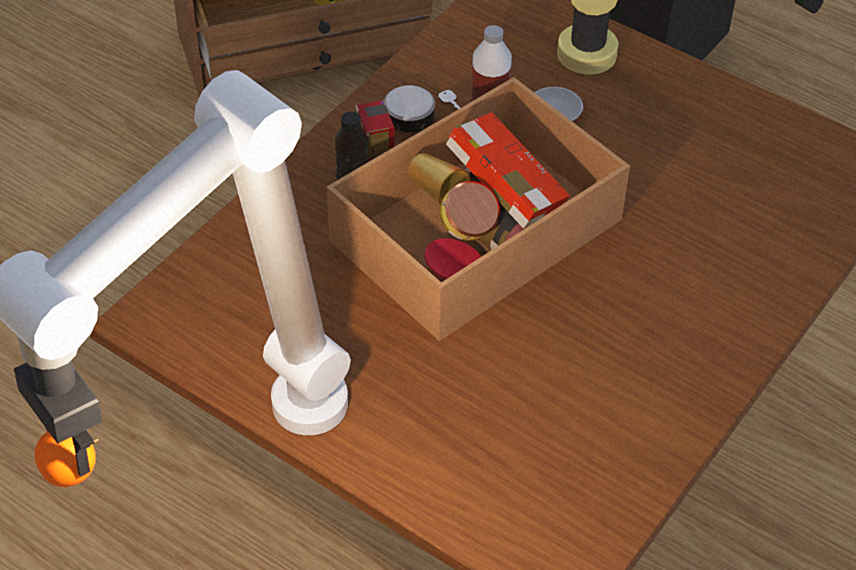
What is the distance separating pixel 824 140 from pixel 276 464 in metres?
1.210

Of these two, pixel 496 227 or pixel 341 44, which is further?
pixel 341 44

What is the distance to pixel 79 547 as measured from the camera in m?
2.963

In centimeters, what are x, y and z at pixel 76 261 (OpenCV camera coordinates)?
(-37.2, -2.5, 167.9)

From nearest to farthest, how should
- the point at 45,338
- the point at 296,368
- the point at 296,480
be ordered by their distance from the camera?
1. the point at 45,338
2. the point at 296,368
3. the point at 296,480

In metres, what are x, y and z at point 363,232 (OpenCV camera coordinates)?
(-0.096, -0.077, 2.350)

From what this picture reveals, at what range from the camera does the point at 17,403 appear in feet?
10.425

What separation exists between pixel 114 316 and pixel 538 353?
2.063 ft

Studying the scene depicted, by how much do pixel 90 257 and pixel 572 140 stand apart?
1.008m

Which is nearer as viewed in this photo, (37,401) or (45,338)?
(45,338)

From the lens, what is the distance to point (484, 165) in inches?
93.16

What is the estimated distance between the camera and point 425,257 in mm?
2373

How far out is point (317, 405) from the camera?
220.6 cm

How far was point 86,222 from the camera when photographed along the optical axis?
3501mm

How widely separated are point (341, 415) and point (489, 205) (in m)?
0.389

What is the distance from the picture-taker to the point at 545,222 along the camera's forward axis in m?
2.333

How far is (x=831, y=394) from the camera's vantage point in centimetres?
321.9
